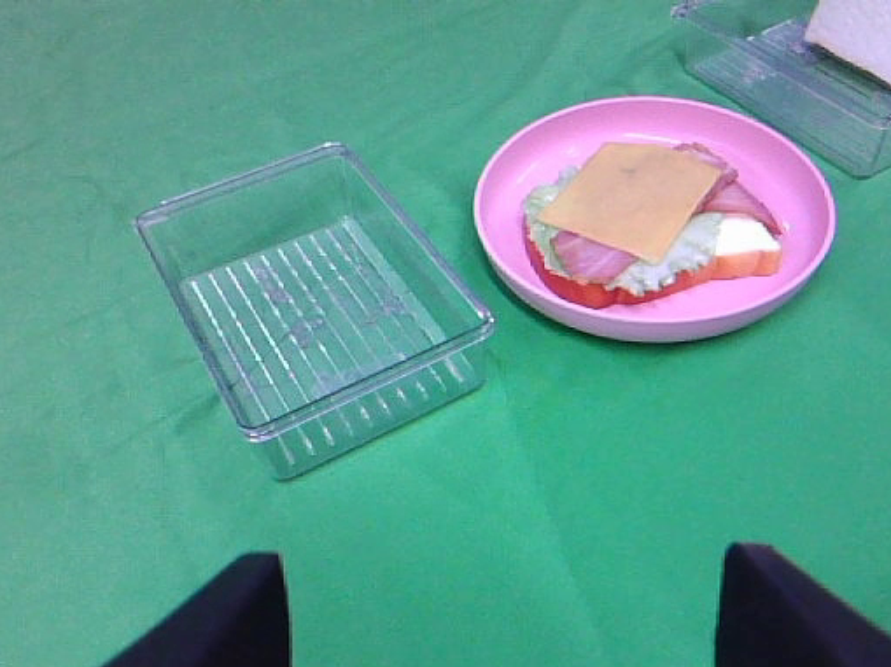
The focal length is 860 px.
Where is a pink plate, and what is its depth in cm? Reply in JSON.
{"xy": [562, 139], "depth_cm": 57.5}
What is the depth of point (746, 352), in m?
0.474
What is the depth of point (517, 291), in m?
0.487
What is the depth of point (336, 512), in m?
0.419
